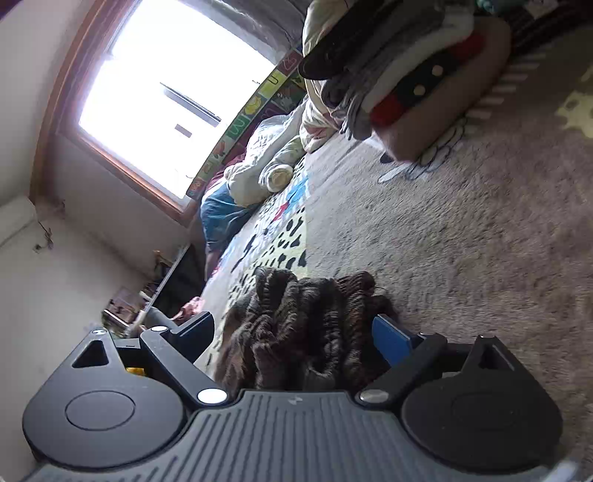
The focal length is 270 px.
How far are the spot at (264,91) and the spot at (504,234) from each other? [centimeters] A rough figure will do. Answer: 162
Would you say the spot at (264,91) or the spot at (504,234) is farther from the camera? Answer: spot at (264,91)
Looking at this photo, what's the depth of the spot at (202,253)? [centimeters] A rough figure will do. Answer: 205
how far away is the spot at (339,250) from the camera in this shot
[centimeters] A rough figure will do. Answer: 31
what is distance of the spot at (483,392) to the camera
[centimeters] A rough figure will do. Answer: 5
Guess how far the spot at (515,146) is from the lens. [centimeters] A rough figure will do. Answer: 14
